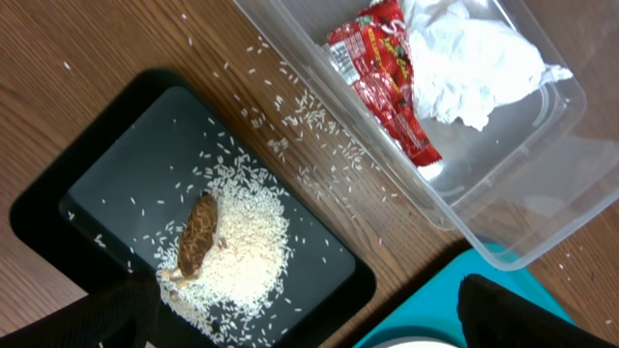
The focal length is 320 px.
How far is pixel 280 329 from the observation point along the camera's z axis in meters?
0.32

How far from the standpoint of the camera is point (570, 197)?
241mm

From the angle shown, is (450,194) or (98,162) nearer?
(98,162)

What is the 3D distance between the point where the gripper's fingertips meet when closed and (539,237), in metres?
0.21

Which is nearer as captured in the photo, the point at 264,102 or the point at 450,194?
the point at 264,102

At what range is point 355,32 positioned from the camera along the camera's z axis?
0.789 feet

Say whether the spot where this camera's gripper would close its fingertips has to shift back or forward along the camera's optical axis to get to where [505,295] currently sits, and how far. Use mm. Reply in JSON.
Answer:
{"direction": "back", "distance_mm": 19}

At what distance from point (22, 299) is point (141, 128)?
20.4 cm

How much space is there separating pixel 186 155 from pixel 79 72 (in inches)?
4.42

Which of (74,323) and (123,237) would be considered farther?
(123,237)

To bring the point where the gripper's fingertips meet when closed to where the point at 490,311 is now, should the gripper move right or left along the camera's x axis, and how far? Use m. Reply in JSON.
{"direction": "right", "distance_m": 0.047}

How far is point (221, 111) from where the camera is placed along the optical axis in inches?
11.17

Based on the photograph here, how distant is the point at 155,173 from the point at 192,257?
3.32 inches

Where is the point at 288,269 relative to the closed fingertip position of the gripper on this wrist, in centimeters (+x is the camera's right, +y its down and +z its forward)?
(-2.1, 6.0, 21.6)

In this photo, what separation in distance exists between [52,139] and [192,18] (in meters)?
0.16

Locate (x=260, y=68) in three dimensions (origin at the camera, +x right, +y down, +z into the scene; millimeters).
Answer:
(-45, -96, 281)

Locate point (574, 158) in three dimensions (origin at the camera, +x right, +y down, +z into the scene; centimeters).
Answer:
(25.1, -1.6, 29.5)

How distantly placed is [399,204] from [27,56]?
14.02 inches

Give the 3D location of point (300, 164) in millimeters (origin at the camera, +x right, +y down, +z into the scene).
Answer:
(-10, -10, 298)

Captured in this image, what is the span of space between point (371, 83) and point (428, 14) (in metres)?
0.06

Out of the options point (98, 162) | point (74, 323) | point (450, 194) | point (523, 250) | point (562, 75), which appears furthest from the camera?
point (450, 194)

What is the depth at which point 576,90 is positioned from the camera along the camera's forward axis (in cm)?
30.4

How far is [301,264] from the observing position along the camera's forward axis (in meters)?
0.31

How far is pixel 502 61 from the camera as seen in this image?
9.13 inches

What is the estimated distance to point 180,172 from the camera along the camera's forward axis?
28.7 centimetres

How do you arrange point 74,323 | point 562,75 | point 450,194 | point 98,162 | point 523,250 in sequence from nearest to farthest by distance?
1. point 74,323
2. point 523,250
3. point 562,75
4. point 98,162
5. point 450,194

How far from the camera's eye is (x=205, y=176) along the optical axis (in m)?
0.29
